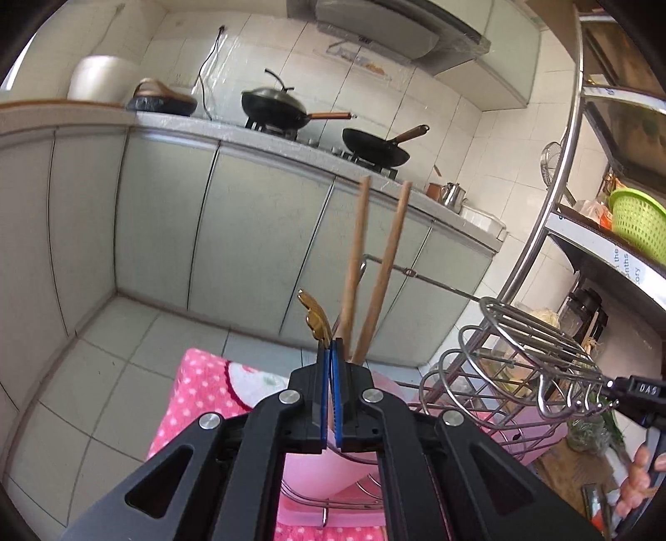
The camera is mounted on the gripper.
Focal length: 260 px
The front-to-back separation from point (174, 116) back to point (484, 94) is 354 mm.
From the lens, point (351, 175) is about 770 mm away.
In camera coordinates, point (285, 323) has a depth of 1026 mm.
